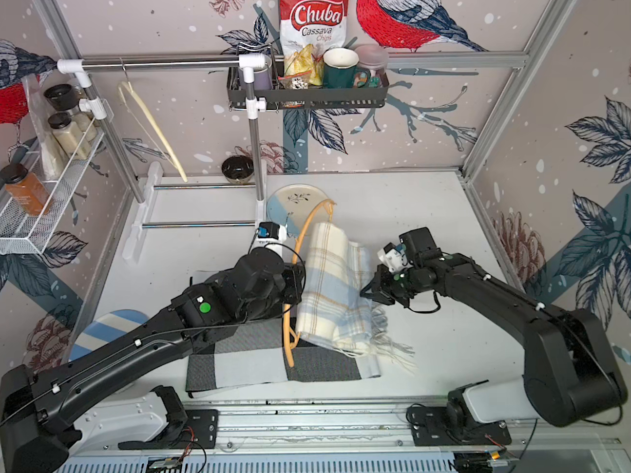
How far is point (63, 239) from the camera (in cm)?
90.9
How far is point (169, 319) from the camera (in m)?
0.484
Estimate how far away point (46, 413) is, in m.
0.394
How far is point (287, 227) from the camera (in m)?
0.656
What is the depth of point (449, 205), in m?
1.162
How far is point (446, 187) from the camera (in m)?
1.201
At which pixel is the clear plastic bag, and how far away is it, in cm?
(55, 166), 72.4 cm
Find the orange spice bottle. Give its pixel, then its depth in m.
(28, 190), 0.680 m
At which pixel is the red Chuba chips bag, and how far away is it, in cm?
(313, 15), 79.8 cm
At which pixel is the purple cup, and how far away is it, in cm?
(263, 79), 83.3 cm
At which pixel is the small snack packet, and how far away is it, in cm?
(295, 81), 85.9 cm
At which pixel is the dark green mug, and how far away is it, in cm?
(342, 68), 82.1 cm
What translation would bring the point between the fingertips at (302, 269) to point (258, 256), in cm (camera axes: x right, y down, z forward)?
-7.7, -5.6, -19.2
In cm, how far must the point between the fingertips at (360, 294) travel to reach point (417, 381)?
22.6
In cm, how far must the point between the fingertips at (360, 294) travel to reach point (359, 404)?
23.6
